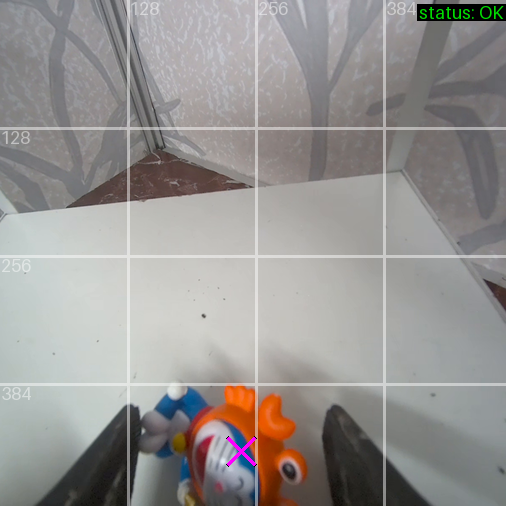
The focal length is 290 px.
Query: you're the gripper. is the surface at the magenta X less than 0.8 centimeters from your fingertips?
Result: No
